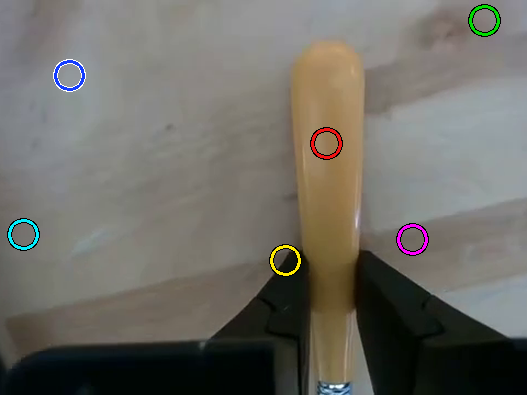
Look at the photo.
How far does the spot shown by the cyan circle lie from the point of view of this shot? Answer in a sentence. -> It's 0.109 m away.
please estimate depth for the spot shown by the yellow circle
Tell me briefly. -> Somewhere near 0.097 m.
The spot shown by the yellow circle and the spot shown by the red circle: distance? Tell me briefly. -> About 0.033 m.
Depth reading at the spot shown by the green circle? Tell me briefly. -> 0.087 m from the camera.
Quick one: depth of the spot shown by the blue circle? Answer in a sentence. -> I'd estimate 0.099 m.
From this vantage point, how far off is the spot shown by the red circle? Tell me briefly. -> About 0.088 m.
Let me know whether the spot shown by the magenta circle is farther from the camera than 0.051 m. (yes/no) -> Yes
